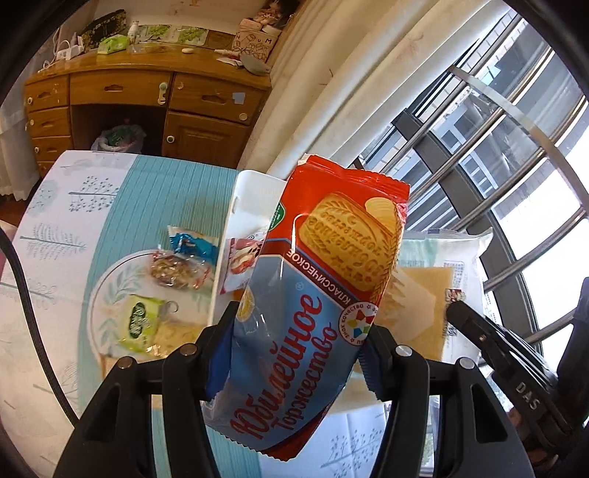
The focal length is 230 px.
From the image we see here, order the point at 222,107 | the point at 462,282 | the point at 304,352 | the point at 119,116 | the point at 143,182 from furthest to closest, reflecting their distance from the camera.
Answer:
the point at 119,116, the point at 222,107, the point at 143,182, the point at 462,282, the point at 304,352

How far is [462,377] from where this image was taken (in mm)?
51

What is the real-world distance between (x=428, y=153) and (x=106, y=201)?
62.9 centimetres

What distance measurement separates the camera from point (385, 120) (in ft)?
1.06

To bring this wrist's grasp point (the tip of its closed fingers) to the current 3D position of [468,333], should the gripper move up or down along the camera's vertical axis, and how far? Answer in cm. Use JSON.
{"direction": "down", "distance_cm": 2.4}

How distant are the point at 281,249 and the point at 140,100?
0.90m

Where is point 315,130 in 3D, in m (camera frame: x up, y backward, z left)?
(0.210, -0.360, -0.040)

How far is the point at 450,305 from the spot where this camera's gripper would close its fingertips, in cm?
11.6

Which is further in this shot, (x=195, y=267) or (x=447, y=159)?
(x=447, y=159)

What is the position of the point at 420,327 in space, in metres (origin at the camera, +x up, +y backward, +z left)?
(-0.054, -0.134, -0.089)

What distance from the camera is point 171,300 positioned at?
26.0cm

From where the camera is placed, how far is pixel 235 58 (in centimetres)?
69.5

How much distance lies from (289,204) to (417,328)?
122 mm

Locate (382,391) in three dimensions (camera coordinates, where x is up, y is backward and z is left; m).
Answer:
(-0.049, -0.063, -0.031)

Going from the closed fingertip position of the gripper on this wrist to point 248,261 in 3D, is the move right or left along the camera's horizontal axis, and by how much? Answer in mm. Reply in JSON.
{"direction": "left", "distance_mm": 55}

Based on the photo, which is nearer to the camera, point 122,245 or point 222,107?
point 122,245

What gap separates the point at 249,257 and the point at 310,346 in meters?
0.21

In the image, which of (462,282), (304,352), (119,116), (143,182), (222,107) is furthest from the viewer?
(119,116)

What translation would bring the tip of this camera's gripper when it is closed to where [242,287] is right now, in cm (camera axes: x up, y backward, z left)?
(-1.5, -15.6, 6.6)

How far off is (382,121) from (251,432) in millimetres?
435

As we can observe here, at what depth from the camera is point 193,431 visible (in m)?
0.04

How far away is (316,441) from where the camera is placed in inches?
9.19

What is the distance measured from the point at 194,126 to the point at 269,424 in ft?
3.00

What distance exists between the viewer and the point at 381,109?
11.79 inches

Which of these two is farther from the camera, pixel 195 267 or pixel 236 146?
pixel 236 146

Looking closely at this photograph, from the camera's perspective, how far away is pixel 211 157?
0.86m

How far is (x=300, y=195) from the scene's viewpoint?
0.09 m
